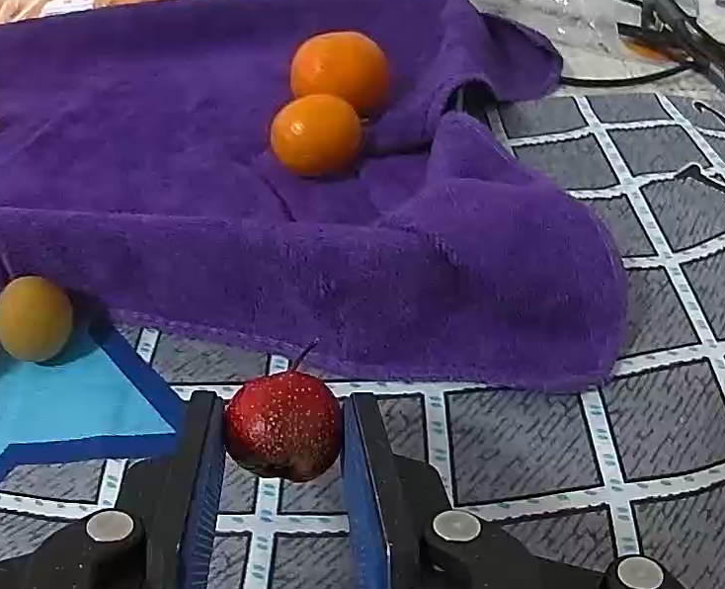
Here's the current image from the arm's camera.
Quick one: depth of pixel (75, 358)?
17.7 cm.
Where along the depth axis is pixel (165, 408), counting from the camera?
16.3 cm.
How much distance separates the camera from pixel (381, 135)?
22.6 cm.
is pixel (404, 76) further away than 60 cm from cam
No.
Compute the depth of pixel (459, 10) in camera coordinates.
26.6 cm.
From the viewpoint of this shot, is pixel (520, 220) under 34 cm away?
Yes.
